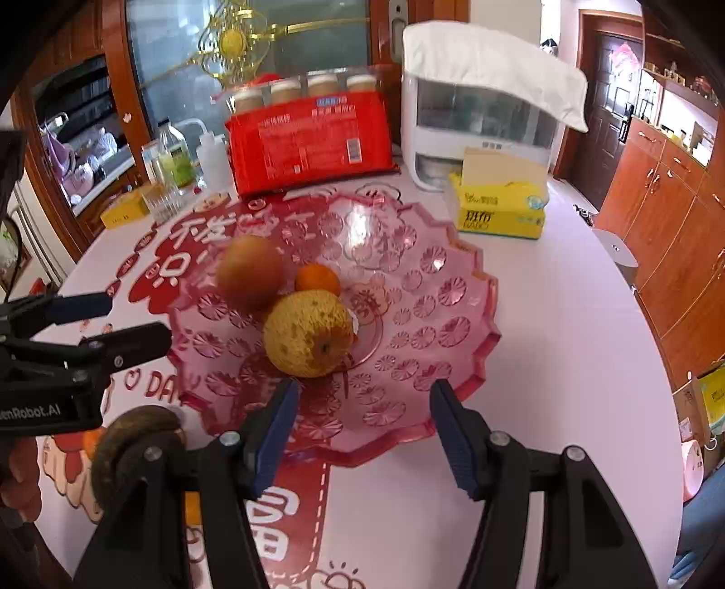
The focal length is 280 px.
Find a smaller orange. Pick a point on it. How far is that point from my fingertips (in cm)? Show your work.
Where the fingertips would meet: at (365, 388), depth ≈ 12.9 cm
Smaller orange: at (313, 277), depth ≈ 24.8 cm
Forward = object depth - fingertip depth = 24.8 - 12.9 = 11.9 cm
Right of the fingertips ≈ -4.7 cm
Down from the fingertips ≈ -6.8 cm
Distance = √(forward² + right² + down²) = √(11.9² + (-4.7)² + (-6.8)²) = 14.5 cm
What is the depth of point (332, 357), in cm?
20.6
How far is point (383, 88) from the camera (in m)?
0.379
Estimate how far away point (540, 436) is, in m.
0.188
